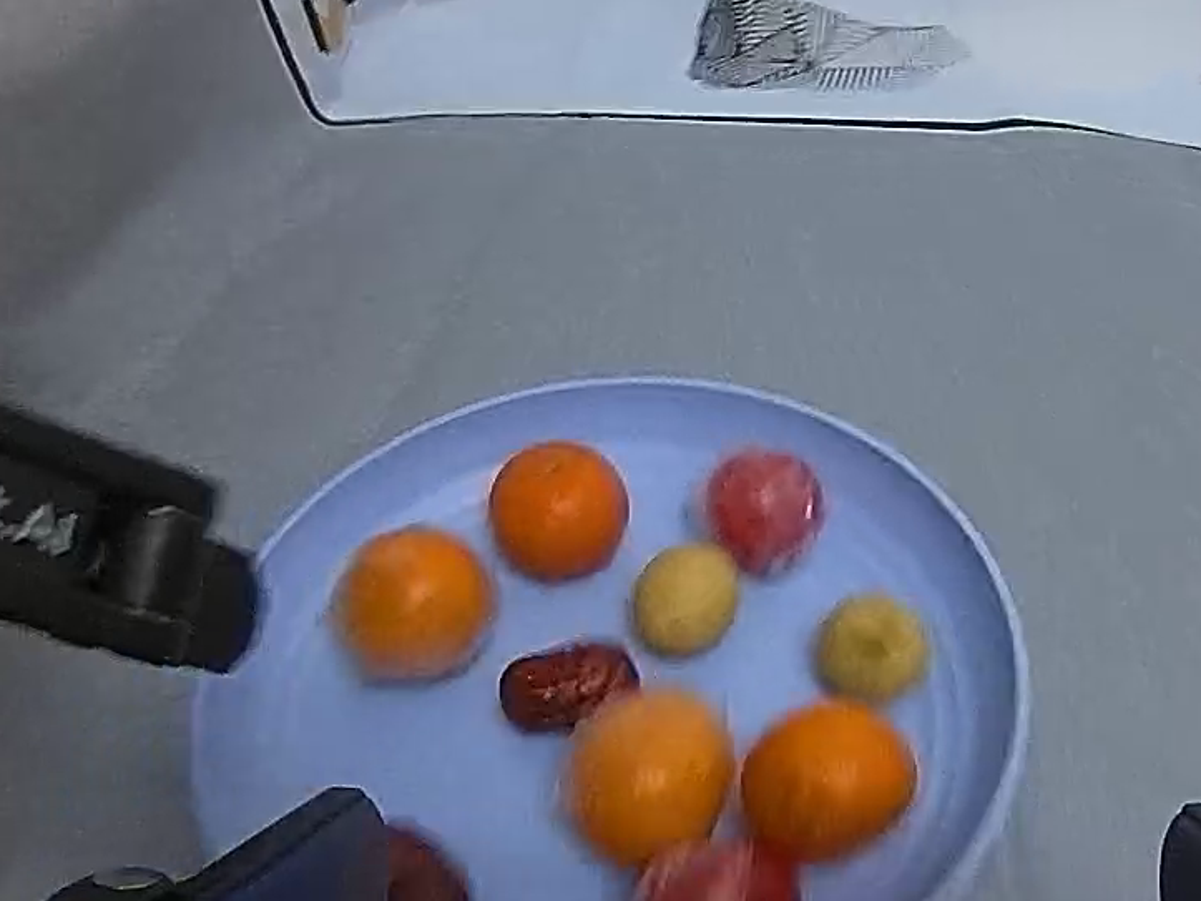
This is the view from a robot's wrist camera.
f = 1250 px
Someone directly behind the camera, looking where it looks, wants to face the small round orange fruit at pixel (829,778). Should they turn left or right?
right
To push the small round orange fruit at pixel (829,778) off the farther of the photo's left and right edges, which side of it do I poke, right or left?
right
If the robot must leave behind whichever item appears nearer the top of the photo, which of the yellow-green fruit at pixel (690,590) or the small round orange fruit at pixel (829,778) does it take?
the small round orange fruit
